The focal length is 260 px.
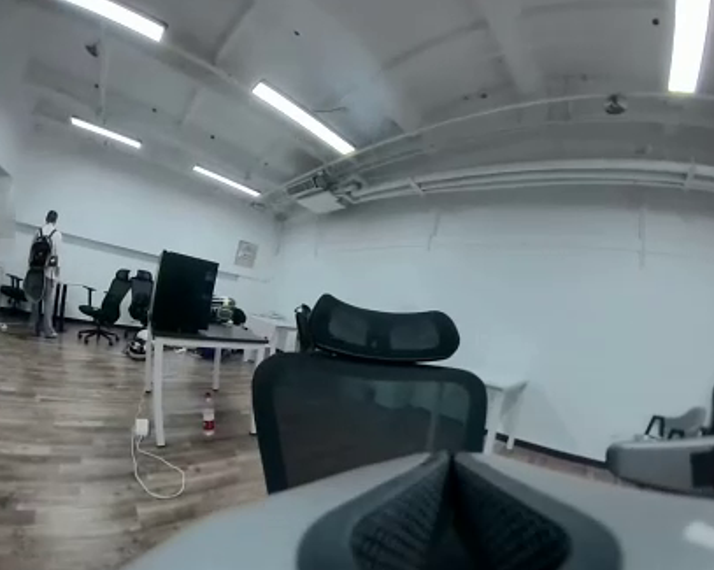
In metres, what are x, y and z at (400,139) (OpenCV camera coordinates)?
(0.523, -2.092, 3.597)

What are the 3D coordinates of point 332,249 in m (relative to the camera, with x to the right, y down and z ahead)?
(-0.458, -0.647, 5.063)

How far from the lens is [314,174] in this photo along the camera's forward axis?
4.383 metres

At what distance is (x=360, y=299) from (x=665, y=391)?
4.066m

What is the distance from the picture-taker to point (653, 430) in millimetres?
1130

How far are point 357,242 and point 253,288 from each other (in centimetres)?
298.1

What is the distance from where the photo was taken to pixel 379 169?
13.696 ft

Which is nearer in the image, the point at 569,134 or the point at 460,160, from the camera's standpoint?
the point at 569,134

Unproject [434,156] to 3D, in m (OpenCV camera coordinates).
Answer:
(1.021, -1.894, 3.606)

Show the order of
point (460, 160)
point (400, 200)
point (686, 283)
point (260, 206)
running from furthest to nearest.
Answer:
1. point (260, 206)
2. point (400, 200)
3. point (460, 160)
4. point (686, 283)

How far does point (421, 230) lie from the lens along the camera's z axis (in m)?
3.715

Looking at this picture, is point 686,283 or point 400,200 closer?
point 686,283

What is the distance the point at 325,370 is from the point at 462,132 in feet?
11.746

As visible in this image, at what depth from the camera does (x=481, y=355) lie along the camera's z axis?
8.581 ft

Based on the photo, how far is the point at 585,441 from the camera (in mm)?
1568

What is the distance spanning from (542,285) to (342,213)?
3.843 meters

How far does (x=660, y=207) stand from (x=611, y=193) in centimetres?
56.3

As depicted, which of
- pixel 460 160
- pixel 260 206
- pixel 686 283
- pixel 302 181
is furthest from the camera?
pixel 260 206

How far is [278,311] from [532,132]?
221.83 inches

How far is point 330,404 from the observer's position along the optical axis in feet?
1.725

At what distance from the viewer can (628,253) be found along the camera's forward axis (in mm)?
1710

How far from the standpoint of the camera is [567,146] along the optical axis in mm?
2227

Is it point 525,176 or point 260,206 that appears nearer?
point 525,176
